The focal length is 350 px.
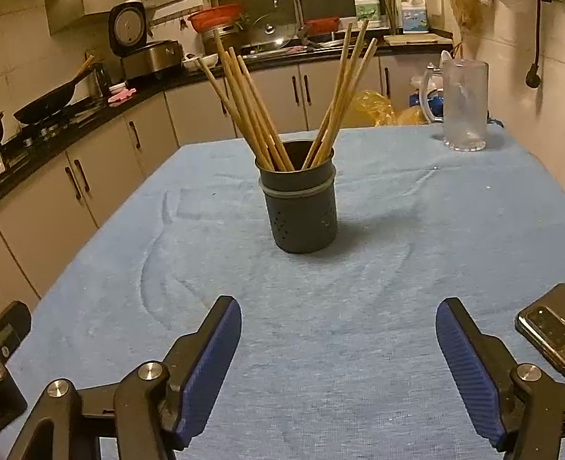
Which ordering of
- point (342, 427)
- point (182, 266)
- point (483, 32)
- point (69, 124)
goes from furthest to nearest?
point (69, 124) → point (483, 32) → point (182, 266) → point (342, 427)

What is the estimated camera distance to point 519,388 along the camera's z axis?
0.061 metres

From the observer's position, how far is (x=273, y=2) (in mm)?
1787

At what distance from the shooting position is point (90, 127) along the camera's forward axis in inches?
44.91

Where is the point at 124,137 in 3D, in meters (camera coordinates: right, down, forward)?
(-0.697, -0.382, 1.349)

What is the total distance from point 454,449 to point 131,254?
0.416 m

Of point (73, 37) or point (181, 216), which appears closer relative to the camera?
point (181, 216)

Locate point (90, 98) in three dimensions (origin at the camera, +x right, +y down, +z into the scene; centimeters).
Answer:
(-114.4, -72.3, 167.0)

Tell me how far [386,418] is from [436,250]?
19.2 cm

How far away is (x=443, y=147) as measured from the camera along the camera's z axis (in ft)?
1.752

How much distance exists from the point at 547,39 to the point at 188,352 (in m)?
0.805

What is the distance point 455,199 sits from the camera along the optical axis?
1.313 feet

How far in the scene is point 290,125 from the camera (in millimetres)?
1602

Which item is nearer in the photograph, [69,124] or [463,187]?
[463,187]

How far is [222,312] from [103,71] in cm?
198.5

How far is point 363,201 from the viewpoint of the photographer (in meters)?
0.436

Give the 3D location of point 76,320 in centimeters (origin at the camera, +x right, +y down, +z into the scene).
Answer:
(-24.0, 10.4, 33.7)

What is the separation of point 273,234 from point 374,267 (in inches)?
4.73

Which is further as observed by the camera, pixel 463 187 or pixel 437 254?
pixel 463 187

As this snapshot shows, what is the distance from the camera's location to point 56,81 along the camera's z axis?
1.413 meters

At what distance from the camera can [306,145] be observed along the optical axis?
1.218 ft

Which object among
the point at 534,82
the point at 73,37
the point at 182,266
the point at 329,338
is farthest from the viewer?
the point at 73,37

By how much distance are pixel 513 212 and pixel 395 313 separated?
0.217 m
